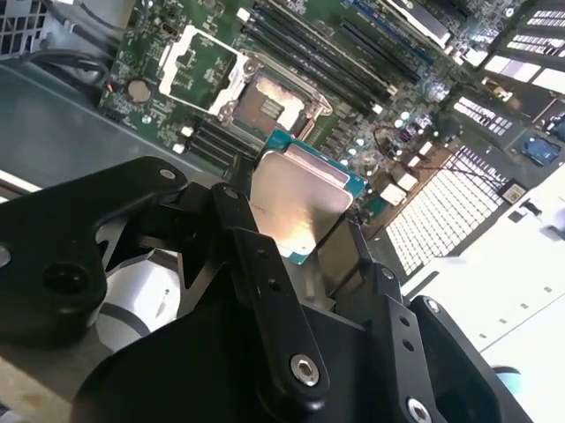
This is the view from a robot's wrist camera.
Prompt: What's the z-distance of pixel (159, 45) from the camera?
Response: About 31.0 cm

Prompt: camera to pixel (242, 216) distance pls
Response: About 10.1 cm

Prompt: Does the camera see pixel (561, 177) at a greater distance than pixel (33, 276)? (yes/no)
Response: Yes

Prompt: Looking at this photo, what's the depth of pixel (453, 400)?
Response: About 9.0 cm

